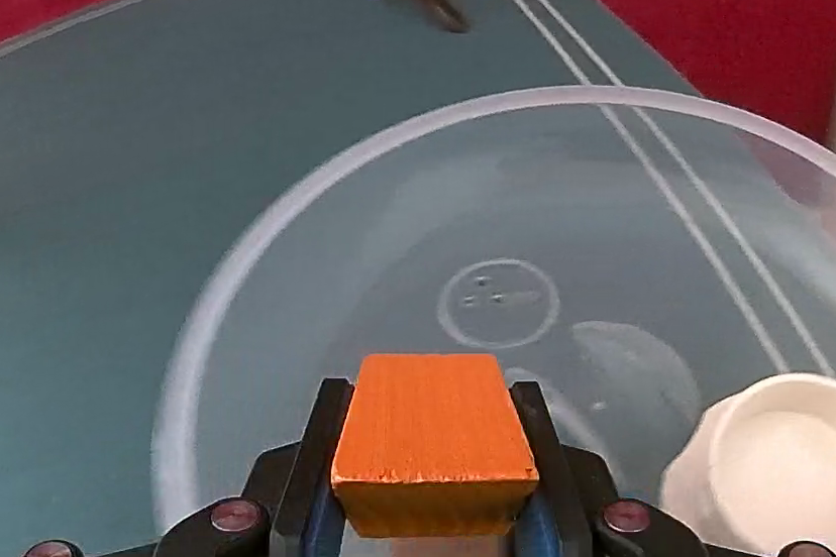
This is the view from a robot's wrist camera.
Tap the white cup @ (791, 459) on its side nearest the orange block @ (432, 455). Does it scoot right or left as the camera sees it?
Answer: Right.
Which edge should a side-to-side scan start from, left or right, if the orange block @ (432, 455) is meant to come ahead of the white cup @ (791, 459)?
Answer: Left.
